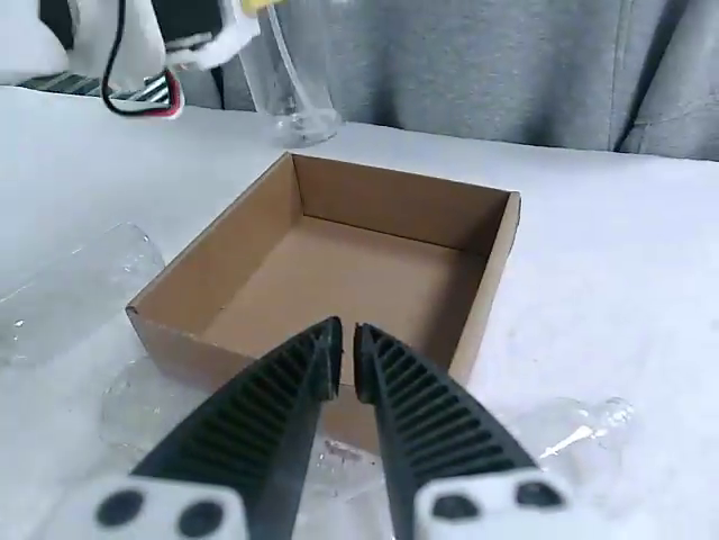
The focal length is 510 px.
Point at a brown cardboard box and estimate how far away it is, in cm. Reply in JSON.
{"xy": [400, 252], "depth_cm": 32.2}
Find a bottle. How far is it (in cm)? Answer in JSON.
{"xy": [575, 439], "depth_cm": 22.7}
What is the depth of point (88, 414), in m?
0.245
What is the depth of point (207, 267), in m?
0.269
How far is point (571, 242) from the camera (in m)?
0.326
